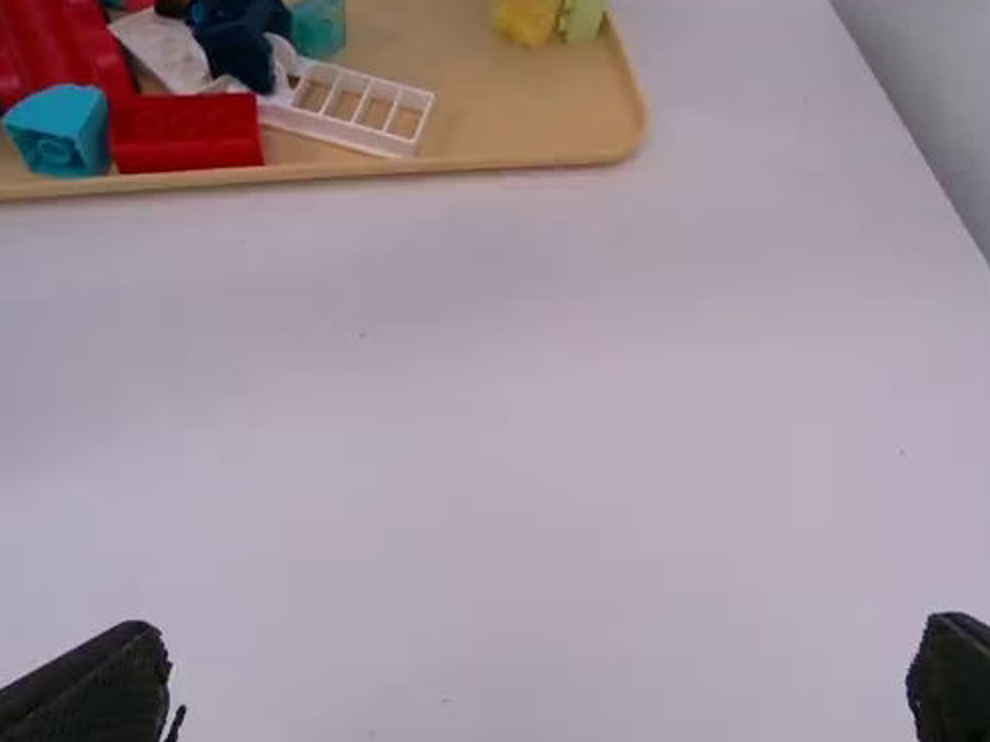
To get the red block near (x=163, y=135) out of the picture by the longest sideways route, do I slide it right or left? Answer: right
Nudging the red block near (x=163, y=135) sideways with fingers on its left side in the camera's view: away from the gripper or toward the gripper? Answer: toward the gripper
